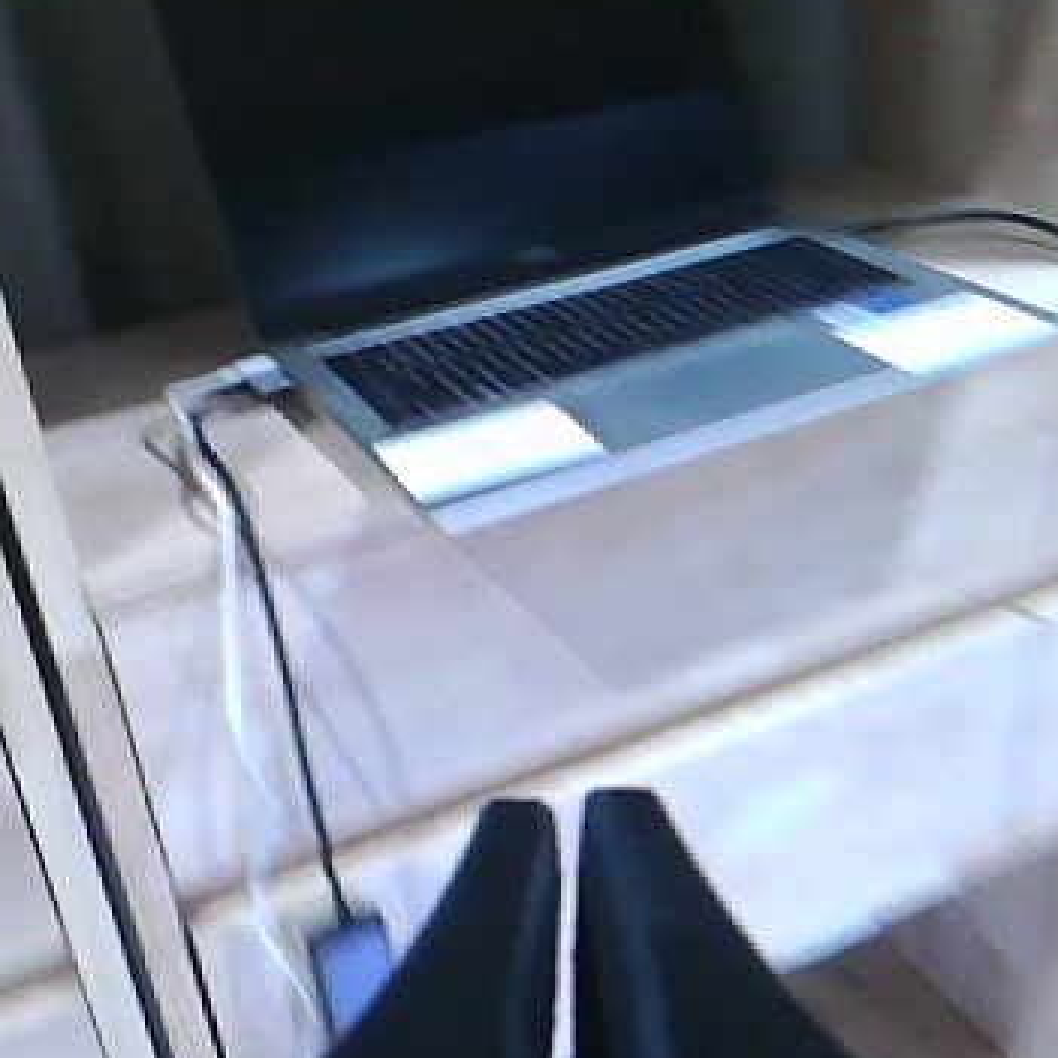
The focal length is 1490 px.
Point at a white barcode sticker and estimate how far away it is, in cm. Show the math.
Position in the image: (504, 444)
Edge pixels: (391, 475), (581, 426)
Size in pixels = √((581 − 391)² + (475 − 426)²) = 196 px
True size ≈ 8.1 cm
Distance from the camera = focal length × true size / size in pixels = 1490 × 8.1 / 196 = 61.6 cm
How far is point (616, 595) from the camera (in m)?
0.67
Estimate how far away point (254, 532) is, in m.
0.58
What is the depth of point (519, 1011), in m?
0.08
